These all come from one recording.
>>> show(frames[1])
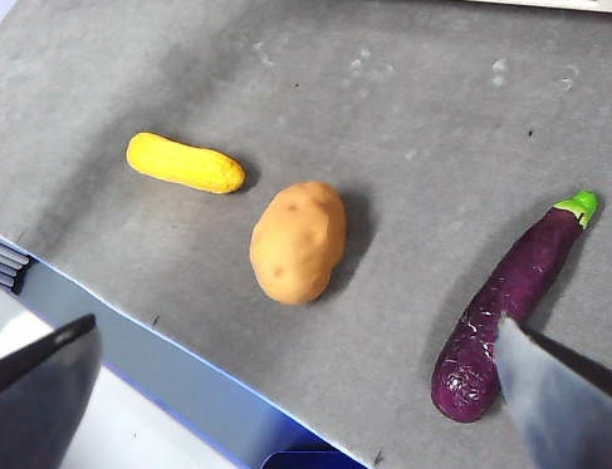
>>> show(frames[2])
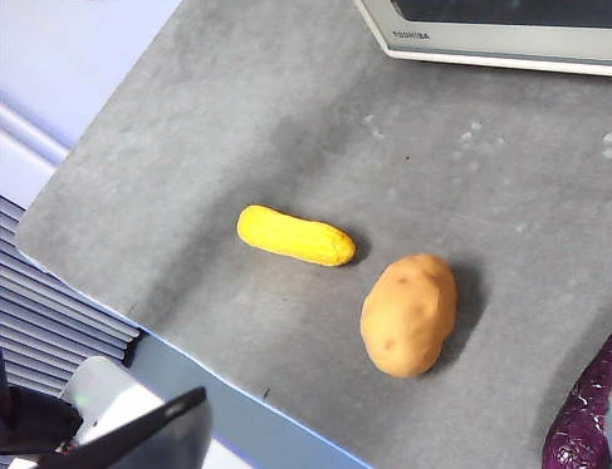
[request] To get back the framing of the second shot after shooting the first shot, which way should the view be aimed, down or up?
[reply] up
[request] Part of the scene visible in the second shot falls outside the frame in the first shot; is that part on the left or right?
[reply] left
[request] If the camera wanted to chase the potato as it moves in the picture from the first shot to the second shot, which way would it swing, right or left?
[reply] right
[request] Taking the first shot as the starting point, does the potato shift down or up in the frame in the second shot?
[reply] down
